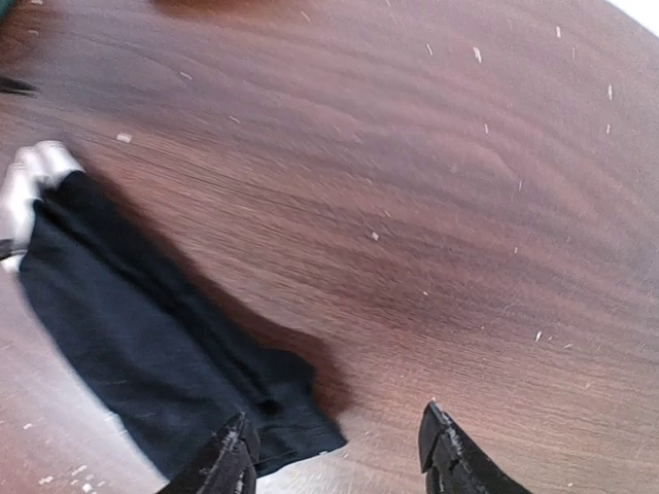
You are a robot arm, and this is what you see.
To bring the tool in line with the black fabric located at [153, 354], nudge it left.
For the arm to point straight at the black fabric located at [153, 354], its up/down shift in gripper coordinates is 22 mm down.
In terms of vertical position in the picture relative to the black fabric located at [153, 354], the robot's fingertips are further down.
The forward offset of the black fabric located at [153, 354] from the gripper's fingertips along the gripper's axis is 53 mm.
